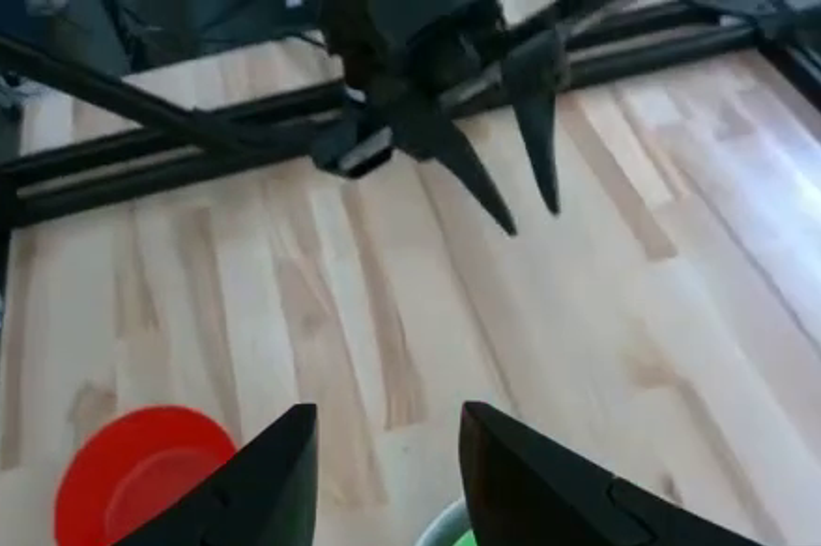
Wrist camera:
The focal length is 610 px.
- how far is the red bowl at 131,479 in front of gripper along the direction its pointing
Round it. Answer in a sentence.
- Looking down the gripper's axis, the fingertips are behind the red bowl at 131,479 by 26 centimetres.
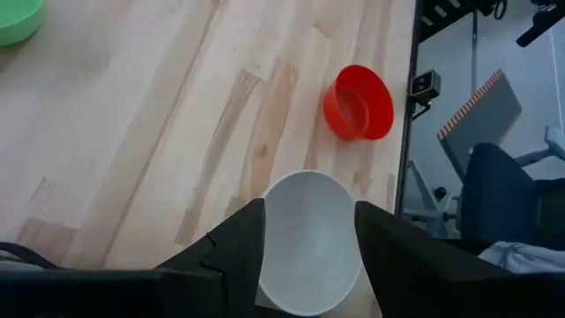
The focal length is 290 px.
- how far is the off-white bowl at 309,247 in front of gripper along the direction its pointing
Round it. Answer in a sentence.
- Looking down the gripper's axis, the fingertips are behind the off-white bowl at 309,247 by 23 centimetres.
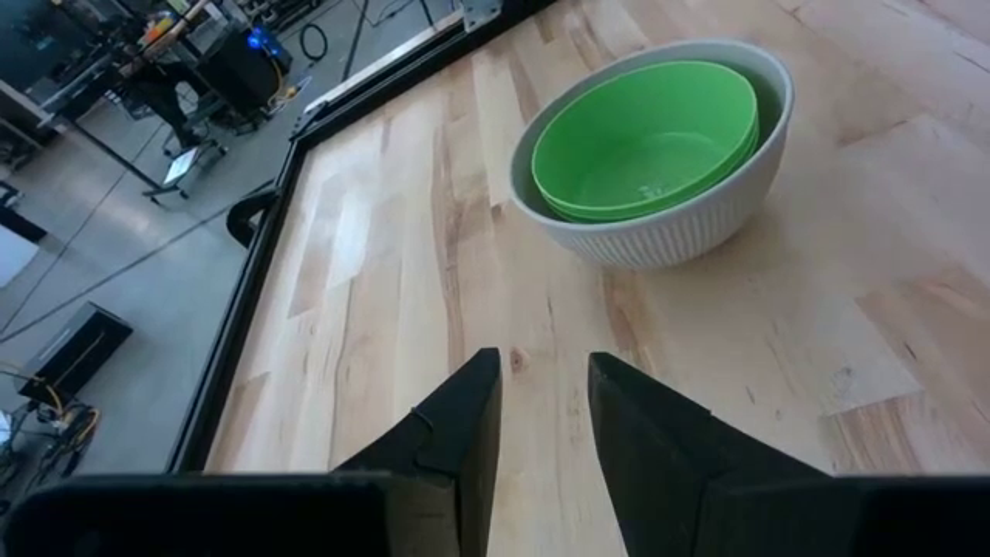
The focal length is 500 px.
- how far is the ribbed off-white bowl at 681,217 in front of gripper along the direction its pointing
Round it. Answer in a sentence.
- Looking down the gripper's axis, the fingertips are behind the ribbed off-white bowl at 681,217 by 12 centimetres.
